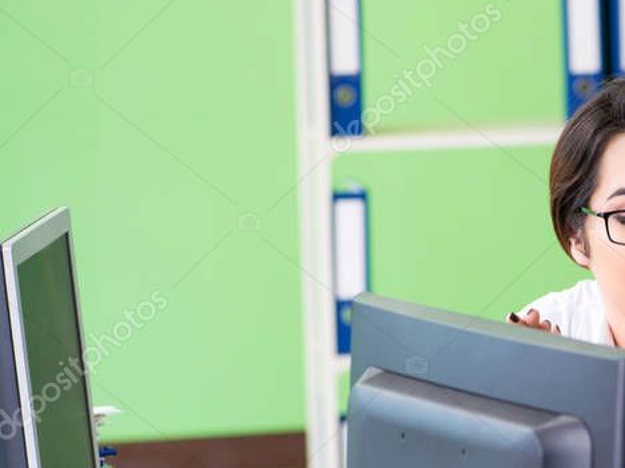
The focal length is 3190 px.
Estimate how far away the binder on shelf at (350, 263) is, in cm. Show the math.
Edge pixels: (345, 191), (349, 353)
True span ≈ 33.4 cm
Apparent span = √((349 − 345)² + (353 − 191)²) = 162 px
Distance from the camera = focal length × true span ÷ apparent span = 3190 × 33.4 ÷ 162 = 657.7 cm
